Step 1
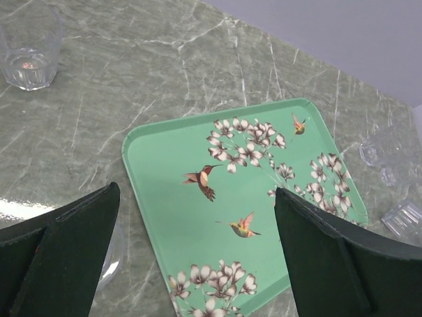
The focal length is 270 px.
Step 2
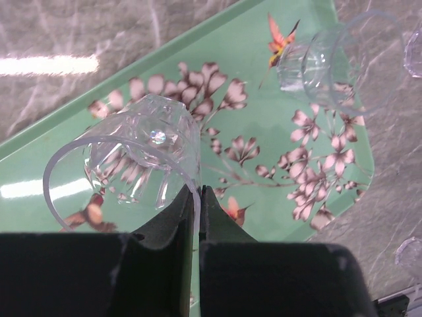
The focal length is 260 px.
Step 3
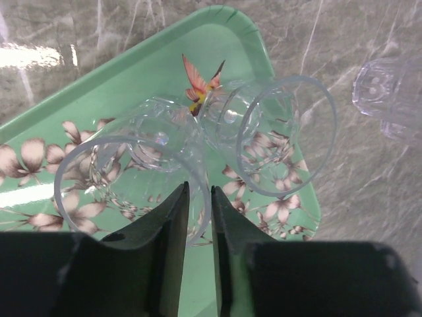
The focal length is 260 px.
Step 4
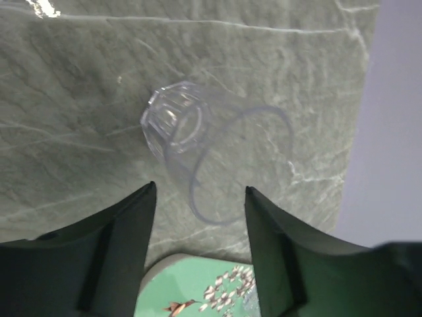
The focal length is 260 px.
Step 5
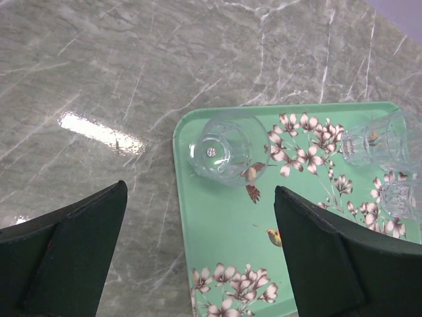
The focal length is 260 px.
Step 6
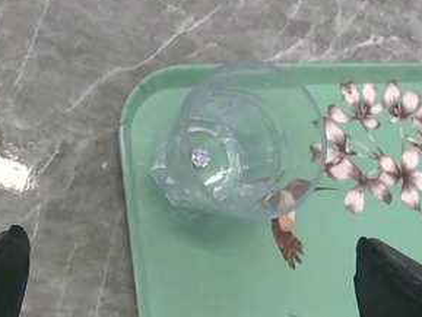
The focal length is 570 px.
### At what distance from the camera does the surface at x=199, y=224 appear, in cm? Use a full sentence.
The surface at x=199, y=224 is at a depth of 37.2 cm.

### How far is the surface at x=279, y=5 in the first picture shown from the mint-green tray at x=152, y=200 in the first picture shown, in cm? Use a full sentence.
Taking depth into account, the surface at x=279, y=5 in the first picture shown and the mint-green tray at x=152, y=200 in the first picture shown are 50.2 cm apart.

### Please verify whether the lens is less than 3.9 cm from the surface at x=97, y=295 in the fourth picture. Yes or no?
No.

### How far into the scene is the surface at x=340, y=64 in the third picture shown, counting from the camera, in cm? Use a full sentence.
The depth of the surface at x=340, y=64 in the third picture shown is 28.9 cm.

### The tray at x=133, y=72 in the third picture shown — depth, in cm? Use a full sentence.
Measured from the camera, the tray at x=133, y=72 in the third picture shown is 20.2 cm away.

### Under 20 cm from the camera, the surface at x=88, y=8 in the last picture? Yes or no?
No.

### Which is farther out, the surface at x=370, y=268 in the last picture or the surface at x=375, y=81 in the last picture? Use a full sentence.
Between the surface at x=370, y=268 in the last picture and the surface at x=375, y=81 in the last picture, the one lying at greater depth is the surface at x=375, y=81 in the last picture.

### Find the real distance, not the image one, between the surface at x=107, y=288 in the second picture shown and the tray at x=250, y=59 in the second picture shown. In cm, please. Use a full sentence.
The direct distance between the surface at x=107, y=288 in the second picture shown and the tray at x=250, y=59 in the second picture shown works out to 27.7 cm.

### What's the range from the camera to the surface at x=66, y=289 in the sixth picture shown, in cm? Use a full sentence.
The distance from the camera to the surface at x=66, y=289 in the sixth picture shown is 33.8 cm.

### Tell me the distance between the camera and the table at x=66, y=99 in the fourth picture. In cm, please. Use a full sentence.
Relative to the camera, the table at x=66, y=99 in the fourth picture sits at a depth of 16.4 cm.

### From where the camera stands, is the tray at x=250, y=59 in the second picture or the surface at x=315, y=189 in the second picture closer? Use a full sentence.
The tray at x=250, y=59 in the second picture and the surface at x=315, y=189 in the second picture differ in depth, and the closer of them is the tray at x=250, y=59 in the second picture.

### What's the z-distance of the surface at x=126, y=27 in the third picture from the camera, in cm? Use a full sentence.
The distance between the lens and the surface at x=126, y=27 in the third picture is 19.4 cm.

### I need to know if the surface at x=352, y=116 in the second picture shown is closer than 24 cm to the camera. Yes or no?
No.

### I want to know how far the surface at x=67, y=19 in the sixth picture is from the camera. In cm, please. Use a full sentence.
The camera is separated from the surface at x=67, y=19 in the sixth picture by 36.2 cm.

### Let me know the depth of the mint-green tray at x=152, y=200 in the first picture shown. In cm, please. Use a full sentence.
The mint-green tray at x=152, y=200 in the first picture shown appears at a camera distance of 38.6 cm.

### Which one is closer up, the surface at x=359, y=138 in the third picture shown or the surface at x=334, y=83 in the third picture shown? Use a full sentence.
Of the surface at x=359, y=138 in the third picture shown and the surface at x=334, y=83 in the third picture shown, the shallower in depth is the surface at x=334, y=83 in the third picture shown.

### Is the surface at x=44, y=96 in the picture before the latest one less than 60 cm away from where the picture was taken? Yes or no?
Yes.

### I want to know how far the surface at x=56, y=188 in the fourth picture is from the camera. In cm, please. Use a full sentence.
Looking through the camera, the surface at x=56, y=188 in the fourth picture is about 18.8 cm away.

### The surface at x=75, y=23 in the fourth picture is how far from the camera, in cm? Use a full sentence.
The distance between the lens and the surface at x=75, y=23 in the fourth picture is 14.9 cm.

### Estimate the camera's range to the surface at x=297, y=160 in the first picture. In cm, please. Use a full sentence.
From the lens, the surface at x=297, y=160 in the first picture is about 54.7 cm away.

